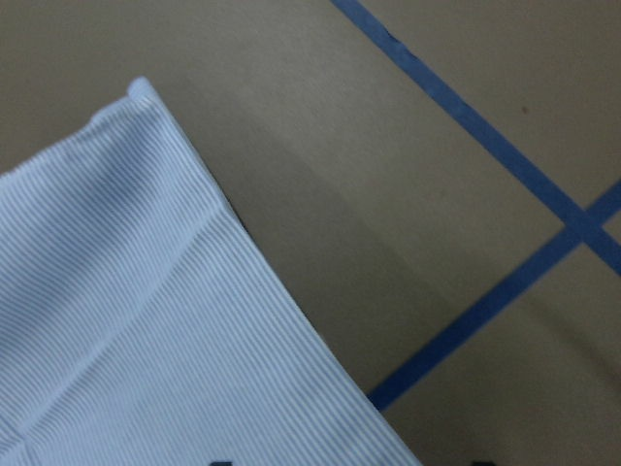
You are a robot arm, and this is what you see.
[request] What's the depth of point [398, 153] in this frame? Answer in centimeters. Round it.
[reply] 22 centimetres.
[request] In this picture, how far from the camera is point [564, 268]? Answer in centimeters. Round it.
[reply] 20 centimetres.
[request] Please tell me the depth of point [107, 364] as seen from the camera. Answer in centimeters. Round it.
[reply] 23 centimetres.
[request] Not the pixel distance, the real one: how far is point [446, 170] from point [534, 85]? Answer in centimeters. Round it.
[reply] 6 centimetres.
[request] Could you estimate how far point [534, 85] is from the camera? Answer in centimeters. Round it.
[reply] 21 centimetres.
